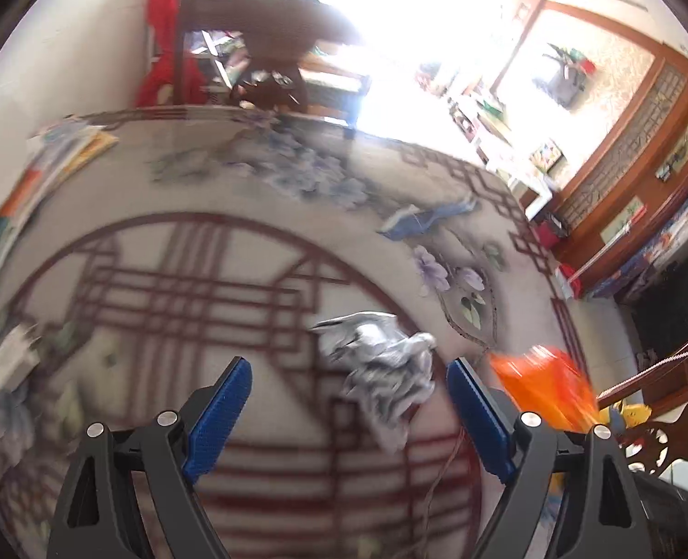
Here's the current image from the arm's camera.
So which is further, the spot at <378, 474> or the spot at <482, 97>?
The spot at <482, 97>.
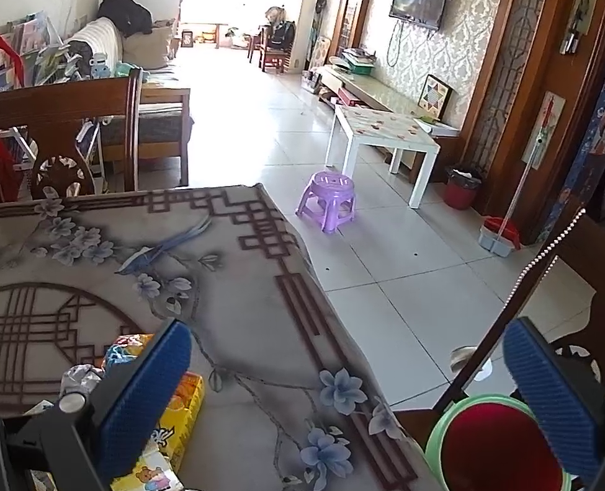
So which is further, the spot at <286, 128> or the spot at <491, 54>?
The spot at <286, 128>.
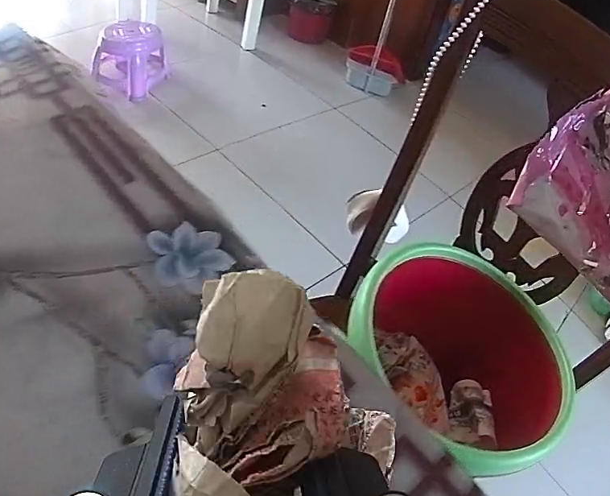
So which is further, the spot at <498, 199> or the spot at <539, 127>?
The spot at <539, 127>.
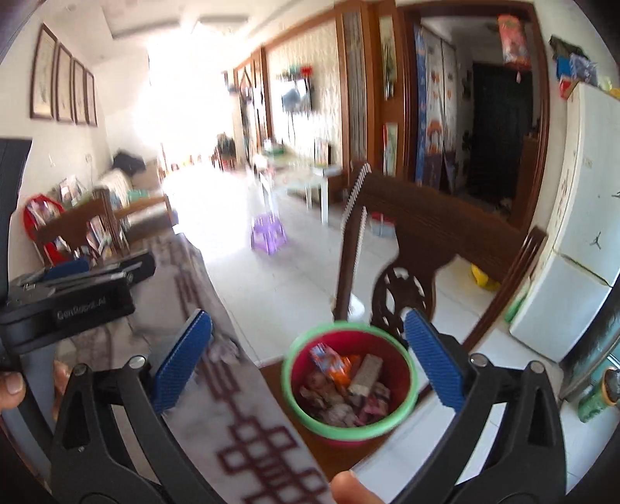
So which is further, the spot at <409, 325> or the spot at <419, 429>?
The spot at <419, 429>.
